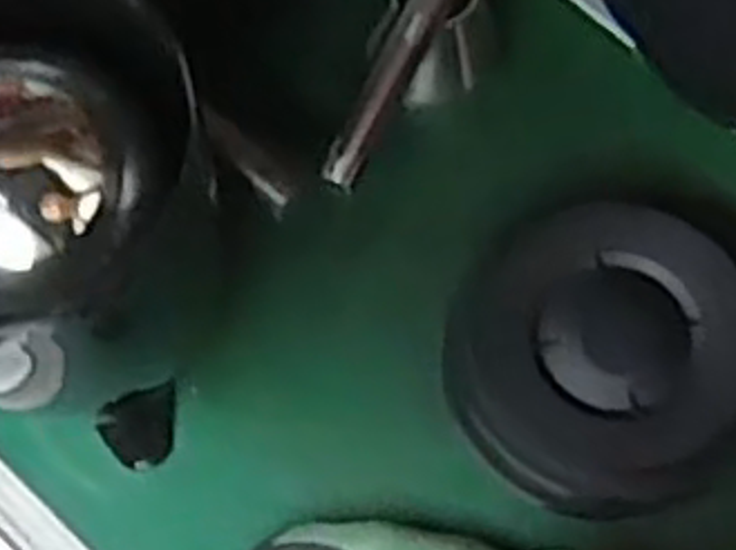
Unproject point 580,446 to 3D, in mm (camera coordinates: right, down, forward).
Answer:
(80, 65, 508)

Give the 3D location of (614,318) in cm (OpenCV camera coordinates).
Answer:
(9.7, 1.7, 53.0)

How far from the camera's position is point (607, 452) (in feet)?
1.660

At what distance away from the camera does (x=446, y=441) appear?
56.0 cm

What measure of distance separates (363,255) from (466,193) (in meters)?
0.055

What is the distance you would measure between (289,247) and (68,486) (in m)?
0.135

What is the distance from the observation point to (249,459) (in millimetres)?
561

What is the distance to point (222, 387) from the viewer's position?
561mm

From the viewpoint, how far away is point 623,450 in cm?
50.5

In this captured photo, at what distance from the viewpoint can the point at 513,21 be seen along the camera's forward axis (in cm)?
61.6

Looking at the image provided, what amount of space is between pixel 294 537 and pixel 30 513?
111 millimetres

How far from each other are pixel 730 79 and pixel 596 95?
5.9cm

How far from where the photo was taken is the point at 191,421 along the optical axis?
565 millimetres

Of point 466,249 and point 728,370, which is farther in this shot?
point 466,249

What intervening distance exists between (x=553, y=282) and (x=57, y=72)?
212 mm

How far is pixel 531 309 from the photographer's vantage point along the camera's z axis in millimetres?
533

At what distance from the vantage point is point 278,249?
56.3 cm

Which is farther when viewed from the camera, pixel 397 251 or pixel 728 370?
pixel 397 251

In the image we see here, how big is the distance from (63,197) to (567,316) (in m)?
0.207

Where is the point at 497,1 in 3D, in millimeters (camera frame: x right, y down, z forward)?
(59, -124, 617)
